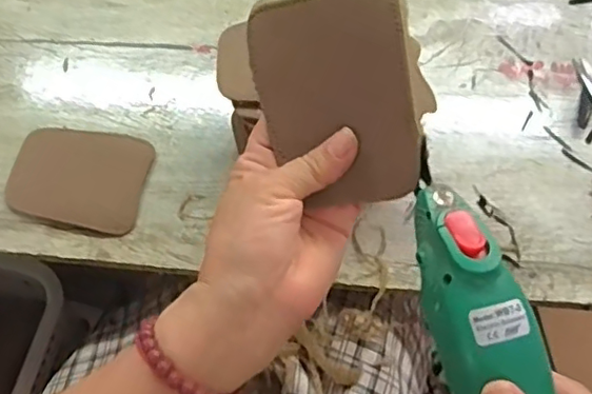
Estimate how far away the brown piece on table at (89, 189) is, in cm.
52.2
